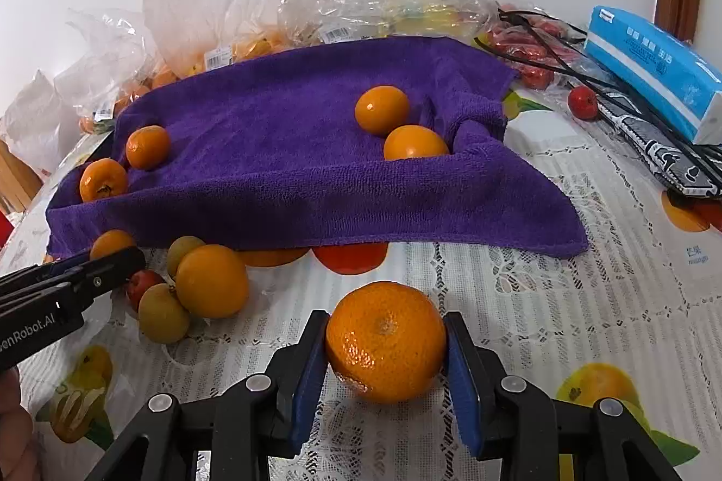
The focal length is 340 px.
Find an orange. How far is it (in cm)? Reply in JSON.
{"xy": [384, 332], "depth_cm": 9.9}
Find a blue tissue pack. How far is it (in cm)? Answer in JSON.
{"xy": [625, 55], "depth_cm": 20.8}
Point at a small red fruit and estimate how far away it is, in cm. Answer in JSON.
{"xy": [583, 100], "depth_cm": 21.2}
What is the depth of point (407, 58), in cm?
26.7
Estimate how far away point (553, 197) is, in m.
0.140
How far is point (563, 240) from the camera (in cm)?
14.2
